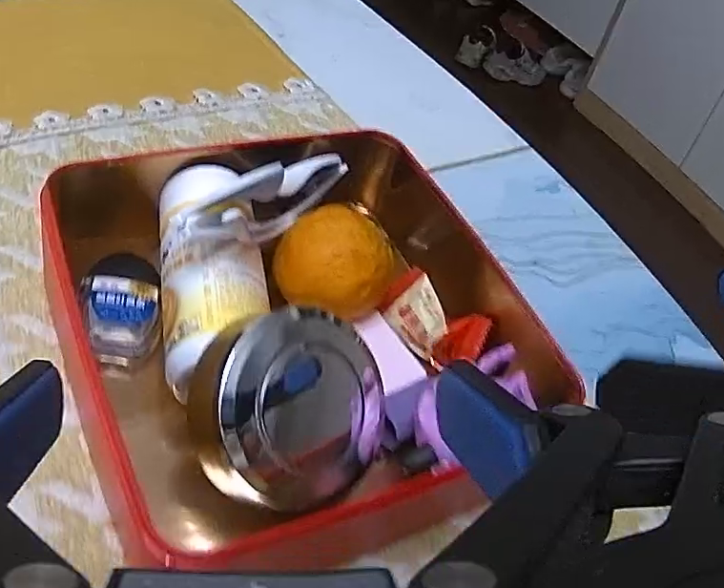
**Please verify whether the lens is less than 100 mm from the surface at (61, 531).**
Nope.

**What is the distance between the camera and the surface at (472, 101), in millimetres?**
547

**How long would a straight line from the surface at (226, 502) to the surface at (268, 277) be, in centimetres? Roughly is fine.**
11

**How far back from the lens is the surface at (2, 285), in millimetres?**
309

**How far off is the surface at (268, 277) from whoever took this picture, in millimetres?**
331

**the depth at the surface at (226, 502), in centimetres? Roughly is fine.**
27

